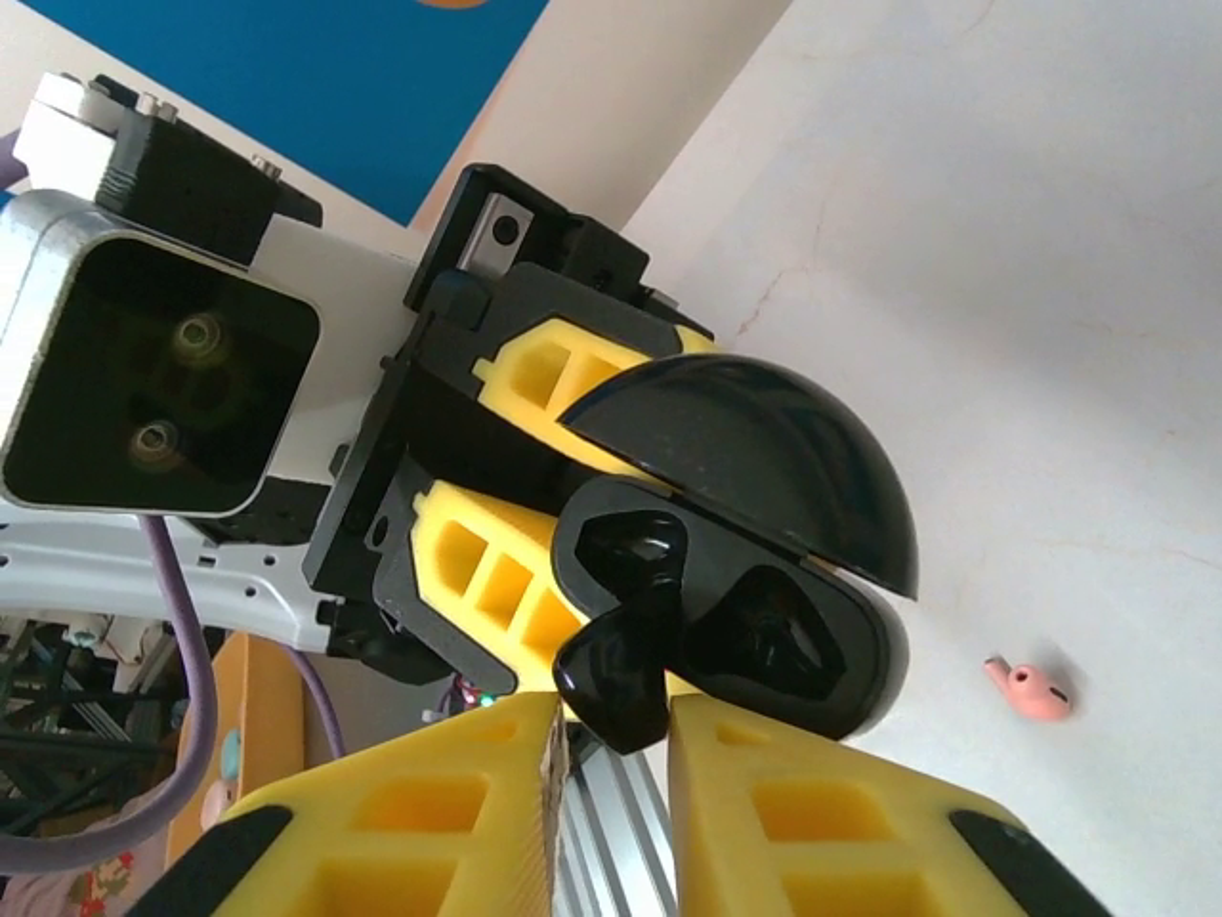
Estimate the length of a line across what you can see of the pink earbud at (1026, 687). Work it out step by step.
Real size ≈ 3.0 cm
Endpoints: (996, 657), (1058, 719)
Size in the image = √((1058 − 996)² + (719 − 657)²) = 88 px
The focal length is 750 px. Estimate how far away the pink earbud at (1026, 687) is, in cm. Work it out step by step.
Depth = focal length × real size ÷ size in the image = 750 × 3.0 ÷ 88 = 25.6 cm
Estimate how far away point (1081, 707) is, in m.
0.263
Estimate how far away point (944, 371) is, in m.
0.350
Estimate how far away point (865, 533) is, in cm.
8.0
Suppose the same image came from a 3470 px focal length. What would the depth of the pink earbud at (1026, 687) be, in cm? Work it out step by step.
Depth = focal length × real size ÷ size in the image = 3470 × 3.0 ÷ 88 = 118.3 cm
